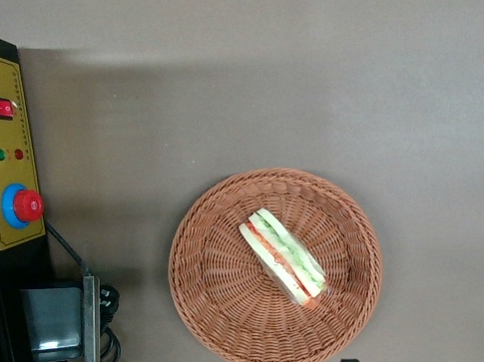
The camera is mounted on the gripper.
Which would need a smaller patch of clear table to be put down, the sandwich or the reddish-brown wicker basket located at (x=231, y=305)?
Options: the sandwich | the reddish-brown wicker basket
the sandwich
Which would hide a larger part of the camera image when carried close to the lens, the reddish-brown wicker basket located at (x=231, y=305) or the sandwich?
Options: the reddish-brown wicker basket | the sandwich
the reddish-brown wicker basket
